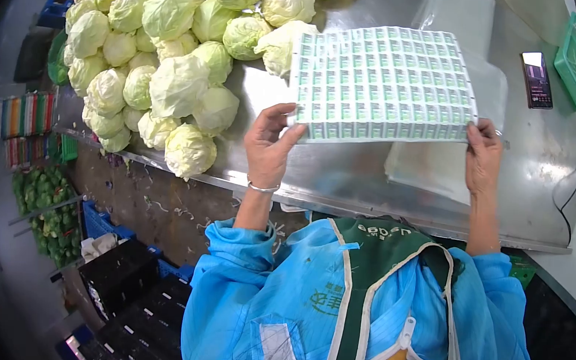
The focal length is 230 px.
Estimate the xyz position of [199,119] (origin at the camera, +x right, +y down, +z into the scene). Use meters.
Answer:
(-0.201, -0.134, 0.477)

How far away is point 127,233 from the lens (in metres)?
1.715

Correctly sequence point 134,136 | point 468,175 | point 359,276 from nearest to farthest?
point 359,276 → point 468,175 → point 134,136

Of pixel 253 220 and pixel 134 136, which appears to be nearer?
pixel 253 220

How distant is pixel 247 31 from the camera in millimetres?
400

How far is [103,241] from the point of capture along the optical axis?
1.469 meters

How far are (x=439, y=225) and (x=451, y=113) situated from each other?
31.8cm

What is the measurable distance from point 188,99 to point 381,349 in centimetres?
47.7

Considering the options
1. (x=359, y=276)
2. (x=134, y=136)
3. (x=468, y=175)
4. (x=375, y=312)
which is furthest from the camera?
(x=134, y=136)

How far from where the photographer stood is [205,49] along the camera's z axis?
438mm

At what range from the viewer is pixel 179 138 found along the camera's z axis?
487mm

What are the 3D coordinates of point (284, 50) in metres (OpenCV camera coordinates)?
(-0.011, -0.240, 0.379)

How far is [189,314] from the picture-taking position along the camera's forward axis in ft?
0.652

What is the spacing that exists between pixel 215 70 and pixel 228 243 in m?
0.371

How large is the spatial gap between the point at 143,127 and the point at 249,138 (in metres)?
0.391

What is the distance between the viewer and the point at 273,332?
163 millimetres

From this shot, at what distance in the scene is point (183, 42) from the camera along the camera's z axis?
1.464ft

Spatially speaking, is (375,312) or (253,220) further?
(253,220)

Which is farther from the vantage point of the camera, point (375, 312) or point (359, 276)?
point (359, 276)

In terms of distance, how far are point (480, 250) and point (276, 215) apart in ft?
4.144

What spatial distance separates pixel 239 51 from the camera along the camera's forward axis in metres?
0.432

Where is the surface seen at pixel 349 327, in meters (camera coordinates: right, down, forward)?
(0.053, 0.136, 0.173)

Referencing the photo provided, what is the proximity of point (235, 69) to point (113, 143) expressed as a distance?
47.9 centimetres
